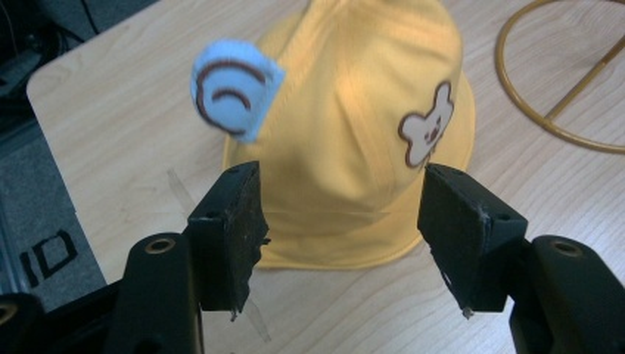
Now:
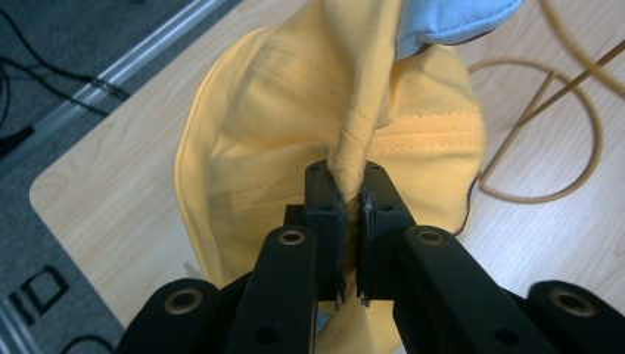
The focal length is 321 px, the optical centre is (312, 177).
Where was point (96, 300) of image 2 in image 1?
[97, 268]
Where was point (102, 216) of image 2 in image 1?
[94, 111]
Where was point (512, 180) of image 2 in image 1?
[589, 125]
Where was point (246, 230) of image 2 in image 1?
out of view
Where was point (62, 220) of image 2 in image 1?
[53, 111]
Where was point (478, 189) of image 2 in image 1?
[541, 130]
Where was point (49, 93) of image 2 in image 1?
hidden
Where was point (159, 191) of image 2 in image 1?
[160, 93]
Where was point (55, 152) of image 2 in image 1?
hidden
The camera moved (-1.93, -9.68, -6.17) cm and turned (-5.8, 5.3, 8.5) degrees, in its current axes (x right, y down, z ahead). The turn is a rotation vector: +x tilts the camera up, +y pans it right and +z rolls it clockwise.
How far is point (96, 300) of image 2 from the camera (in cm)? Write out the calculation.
In image 1: (97, 268)
Lens distortion: small
Corrected for the turn = (97, 268) rotated by (5.8, -5.3, -8.5) degrees = (73, 273)
Parallax in y = 273 - 300 = -27 px
Pixels from centre = 273 - 177 = 96 px
Depth = (focal length * move down - pixels from centre * move ahead) / parallax = (321 * (-9.68) - 96 * (-6.17)) / (-27) = (-3107.28 - (-592.32)) / (-27) = -2514.96 / (-27) = 93.1 cm
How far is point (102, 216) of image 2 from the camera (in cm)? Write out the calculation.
In image 1: (94, 111)
Lens distortion: small
Corrected for the turn = (94, 111) rotated by (5.8, -5.3, -8.5) degrees = (31, 109)
Parallax in y = 109 - 216 = -107 px
Pixels from centre = 109 - 177 = -68 px
Depth = (focal length * move down - pixels from centre * move ahead) / parallax = (321 * (-9.68) - (-68) * (-6.17)) / (-107) = (-3107.28 - 419.56) / (-107) = -3526.84 / (-107) = 33.0 cm
